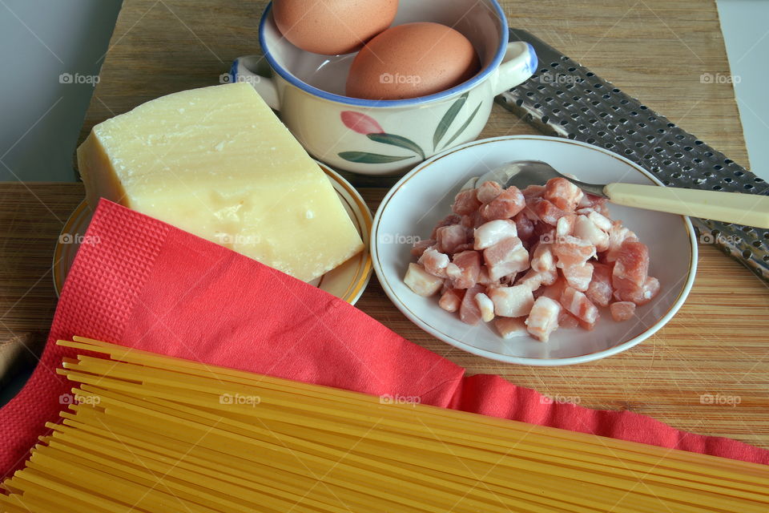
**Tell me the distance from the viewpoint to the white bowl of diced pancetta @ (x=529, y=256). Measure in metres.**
0.455 meters or so.

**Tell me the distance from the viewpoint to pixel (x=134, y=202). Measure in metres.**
0.440 meters or so.

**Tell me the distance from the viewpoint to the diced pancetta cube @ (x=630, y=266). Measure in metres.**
0.442 meters or so.

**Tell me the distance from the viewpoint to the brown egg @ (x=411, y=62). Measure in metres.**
0.476 meters or so.

